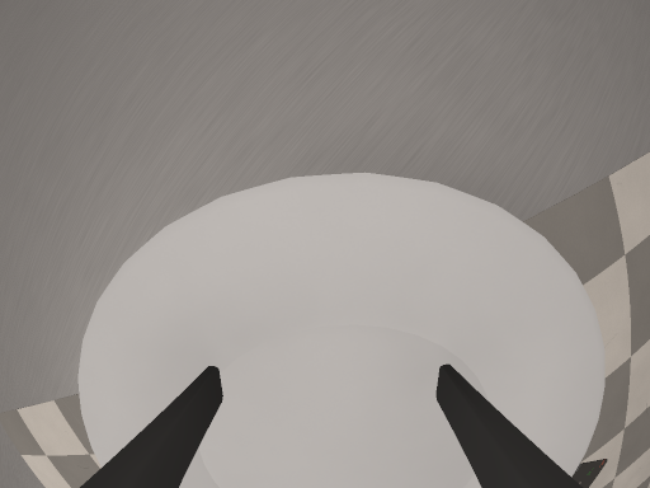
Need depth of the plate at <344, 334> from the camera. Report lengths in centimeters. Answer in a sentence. The plate at <344, 334> is at a depth of 10.2 centimeters.
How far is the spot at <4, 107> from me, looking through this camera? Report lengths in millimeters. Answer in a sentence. Seen from the camera, the spot at <4, 107> lies at a depth of 101 millimeters.
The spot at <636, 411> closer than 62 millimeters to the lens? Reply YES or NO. NO
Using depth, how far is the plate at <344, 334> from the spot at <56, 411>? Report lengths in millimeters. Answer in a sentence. The vector from the plate at <344, 334> to the spot at <56, 411> has a length of 169 millimeters.
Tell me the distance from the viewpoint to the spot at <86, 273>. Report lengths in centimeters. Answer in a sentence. Seen from the camera, the spot at <86, 273> lies at a depth of 10.8 centimeters.
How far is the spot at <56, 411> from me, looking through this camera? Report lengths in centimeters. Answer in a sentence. From where the picture was taken, the spot at <56, 411> is about 11.7 centimeters away.
